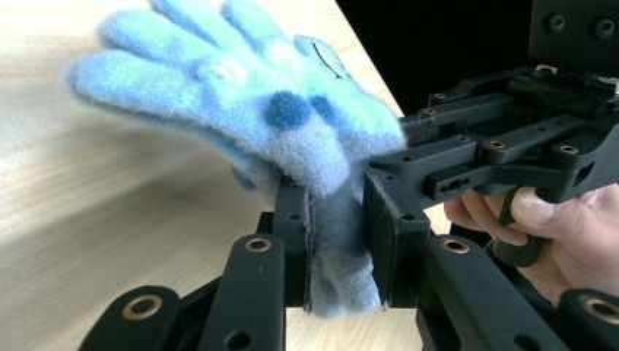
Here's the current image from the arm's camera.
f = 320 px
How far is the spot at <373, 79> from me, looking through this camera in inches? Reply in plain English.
The depth is 15.4 inches.

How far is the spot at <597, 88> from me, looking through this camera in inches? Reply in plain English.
The depth is 5.5 inches.

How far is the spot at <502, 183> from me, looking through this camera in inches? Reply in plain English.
The depth is 4.8 inches.

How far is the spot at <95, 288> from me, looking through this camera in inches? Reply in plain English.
The depth is 4.4 inches.

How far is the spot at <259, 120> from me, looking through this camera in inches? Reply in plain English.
The depth is 3.3 inches.

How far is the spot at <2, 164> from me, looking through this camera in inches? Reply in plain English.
The depth is 4.2 inches.

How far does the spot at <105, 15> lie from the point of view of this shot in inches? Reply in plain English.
Maybe 6.2 inches.

